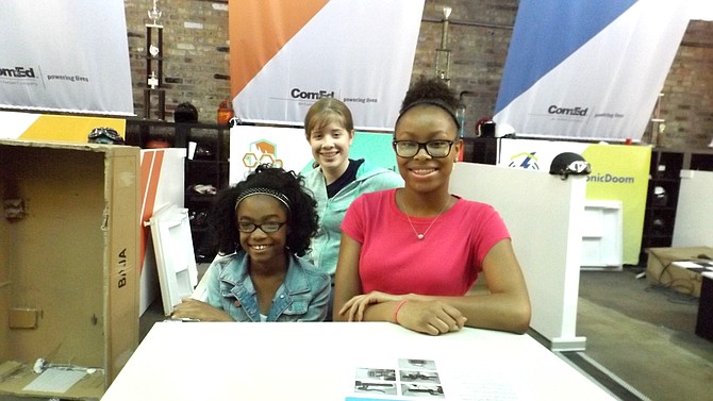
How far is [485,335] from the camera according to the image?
3.61ft

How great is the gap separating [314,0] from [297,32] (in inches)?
13.1

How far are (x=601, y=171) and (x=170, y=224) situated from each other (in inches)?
177

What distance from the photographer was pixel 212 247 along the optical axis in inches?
72.7

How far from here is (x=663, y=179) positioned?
570cm

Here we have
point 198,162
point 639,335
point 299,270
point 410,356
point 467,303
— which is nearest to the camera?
point 410,356

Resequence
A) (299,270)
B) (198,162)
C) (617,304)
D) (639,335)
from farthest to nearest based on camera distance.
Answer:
(198,162) > (617,304) > (639,335) > (299,270)

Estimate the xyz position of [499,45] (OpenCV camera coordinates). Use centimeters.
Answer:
(178, -193, 608)

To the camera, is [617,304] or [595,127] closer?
[617,304]

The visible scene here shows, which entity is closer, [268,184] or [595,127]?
[268,184]

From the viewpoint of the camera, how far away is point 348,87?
192 inches

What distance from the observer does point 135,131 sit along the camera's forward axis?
5.21 meters

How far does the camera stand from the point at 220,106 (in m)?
5.22

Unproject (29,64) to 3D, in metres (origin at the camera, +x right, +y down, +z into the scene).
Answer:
(-3.05, -1.27, 4.55)

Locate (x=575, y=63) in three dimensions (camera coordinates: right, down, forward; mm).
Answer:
(2268, -1424, 5070)

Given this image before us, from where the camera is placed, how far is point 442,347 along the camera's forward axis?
1008 mm

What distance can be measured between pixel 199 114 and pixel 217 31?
3.15ft

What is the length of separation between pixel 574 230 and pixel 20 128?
15.7 feet

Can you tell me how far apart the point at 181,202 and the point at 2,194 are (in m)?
3.04

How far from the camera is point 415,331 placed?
1.09 metres

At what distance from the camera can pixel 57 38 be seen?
448cm

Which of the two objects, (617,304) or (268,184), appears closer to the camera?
(268,184)

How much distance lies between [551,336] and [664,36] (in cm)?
369
